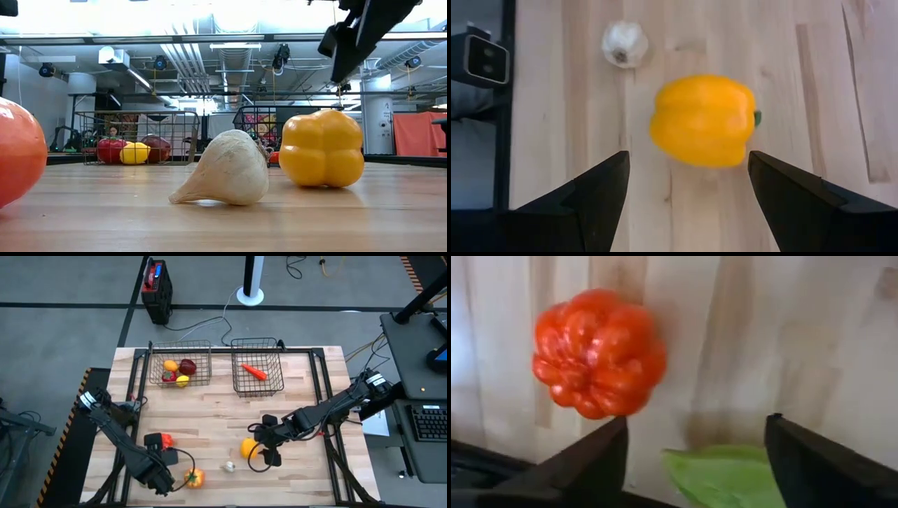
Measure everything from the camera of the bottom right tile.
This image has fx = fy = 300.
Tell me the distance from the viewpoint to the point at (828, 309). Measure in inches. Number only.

7.0

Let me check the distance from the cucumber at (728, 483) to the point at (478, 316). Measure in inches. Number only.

8.9

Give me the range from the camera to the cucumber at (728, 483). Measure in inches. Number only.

7.5

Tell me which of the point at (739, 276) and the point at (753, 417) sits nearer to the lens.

point at (739, 276)

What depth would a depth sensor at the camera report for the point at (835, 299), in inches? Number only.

6.9

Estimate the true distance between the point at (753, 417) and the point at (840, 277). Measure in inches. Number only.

4.1

